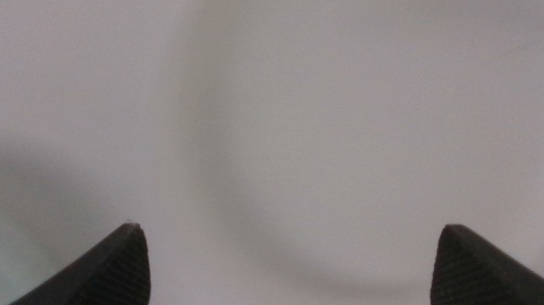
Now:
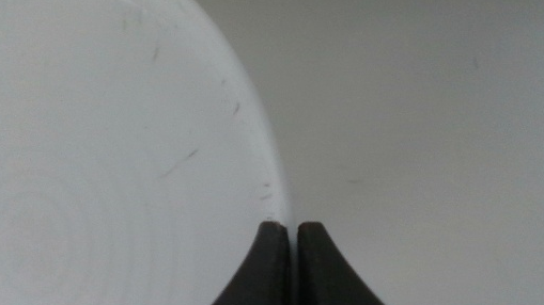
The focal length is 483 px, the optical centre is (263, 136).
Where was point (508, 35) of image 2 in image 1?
out of view
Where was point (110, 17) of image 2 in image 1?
out of view
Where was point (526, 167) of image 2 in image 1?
out of view
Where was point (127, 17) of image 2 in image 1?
out of view
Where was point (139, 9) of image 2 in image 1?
out of view
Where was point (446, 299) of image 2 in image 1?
out of view
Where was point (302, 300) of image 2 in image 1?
on the gripper
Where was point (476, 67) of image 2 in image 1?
out of view
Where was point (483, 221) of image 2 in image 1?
out of view
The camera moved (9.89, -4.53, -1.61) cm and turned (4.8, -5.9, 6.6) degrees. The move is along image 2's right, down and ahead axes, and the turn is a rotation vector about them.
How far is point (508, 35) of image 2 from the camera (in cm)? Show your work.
In image 1: out of view, so can't triangulate
Estimated depth: about 20.4 cm
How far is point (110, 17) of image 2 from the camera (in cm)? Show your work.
In image 1: out of view, so can't triangulate
Estimated depth: about 14.6 cm
